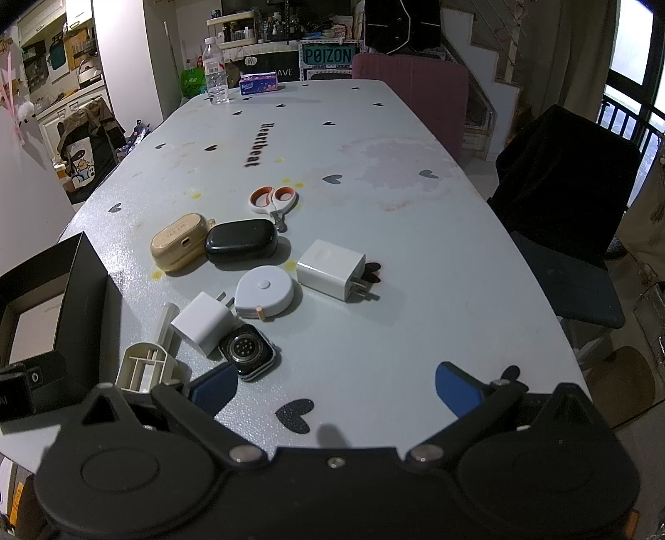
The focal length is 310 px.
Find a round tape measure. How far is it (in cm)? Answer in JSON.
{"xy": [264, 296], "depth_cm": 26.7}
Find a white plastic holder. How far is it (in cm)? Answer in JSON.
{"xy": [144, 368], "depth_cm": 22.0}
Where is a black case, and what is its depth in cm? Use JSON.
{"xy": [241, 242], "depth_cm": 29.5}
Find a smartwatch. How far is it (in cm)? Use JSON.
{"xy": [247, 352], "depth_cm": 23.6}
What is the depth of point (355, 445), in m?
0.20
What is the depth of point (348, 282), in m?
0.27
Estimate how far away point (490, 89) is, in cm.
164.5
